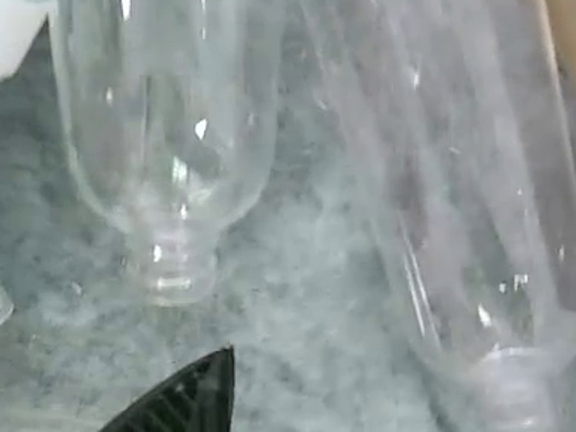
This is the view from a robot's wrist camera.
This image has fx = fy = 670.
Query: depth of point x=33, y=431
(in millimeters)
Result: approx. 184 millimeters
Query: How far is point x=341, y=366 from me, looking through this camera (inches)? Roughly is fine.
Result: approx. 7 inches
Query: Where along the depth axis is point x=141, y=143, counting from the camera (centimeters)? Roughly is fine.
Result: approx. 16 centimeters
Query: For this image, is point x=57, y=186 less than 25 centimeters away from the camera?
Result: yes
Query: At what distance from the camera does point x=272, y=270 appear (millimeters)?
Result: approx. 170 millimeters
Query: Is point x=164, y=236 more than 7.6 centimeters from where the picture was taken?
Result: yes
